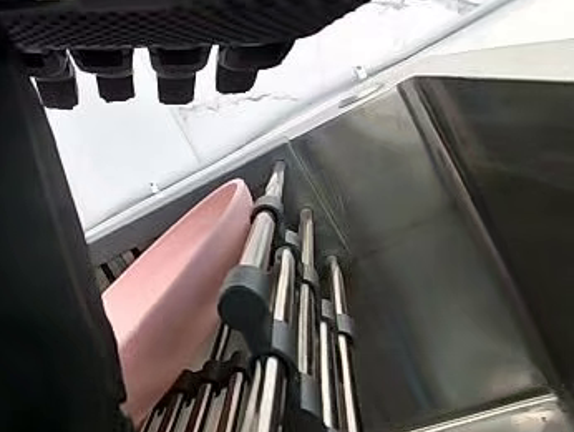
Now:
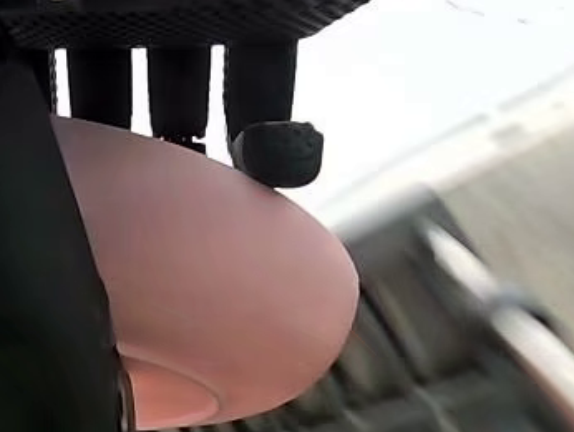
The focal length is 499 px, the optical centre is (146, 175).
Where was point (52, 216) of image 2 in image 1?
on the gripper
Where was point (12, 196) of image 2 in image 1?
on the gripper
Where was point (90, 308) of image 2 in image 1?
on the gripper
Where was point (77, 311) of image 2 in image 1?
on the gripper
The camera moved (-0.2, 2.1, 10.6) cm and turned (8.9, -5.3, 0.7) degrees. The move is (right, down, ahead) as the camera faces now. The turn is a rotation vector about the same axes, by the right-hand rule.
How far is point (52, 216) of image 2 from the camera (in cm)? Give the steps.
In image 1: it moves with the camera, so can't triangulate
Depth by eye ≈ 6.3 cm
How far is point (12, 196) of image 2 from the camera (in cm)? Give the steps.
In image 1: it moves with the camera, so can't triangulate
Depth by eye ≈ 5.6 cm
